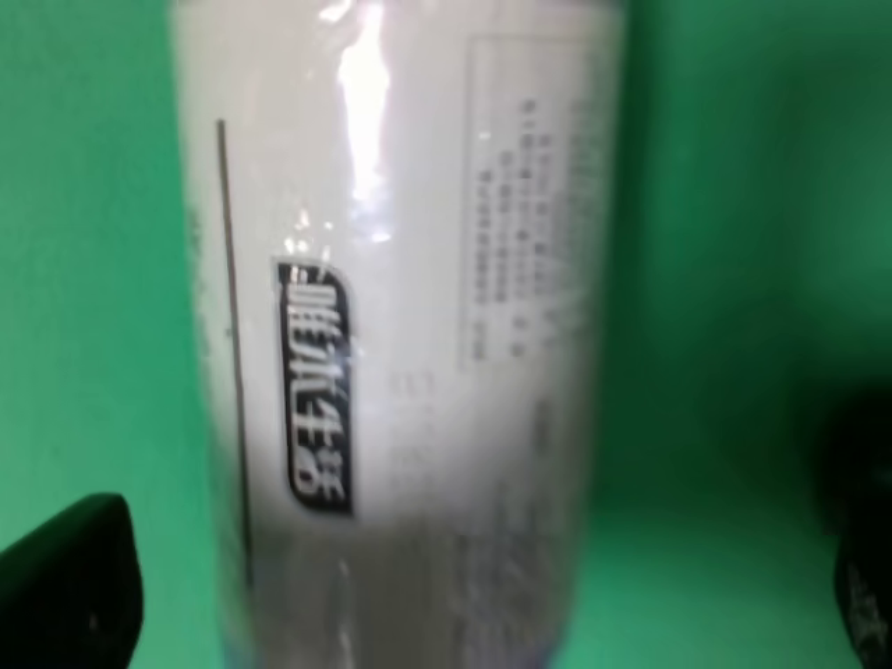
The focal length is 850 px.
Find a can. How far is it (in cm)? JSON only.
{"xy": [406, 350], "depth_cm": 11.1}
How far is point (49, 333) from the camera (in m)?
0.167
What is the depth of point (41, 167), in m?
0.157
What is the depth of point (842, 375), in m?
0.188
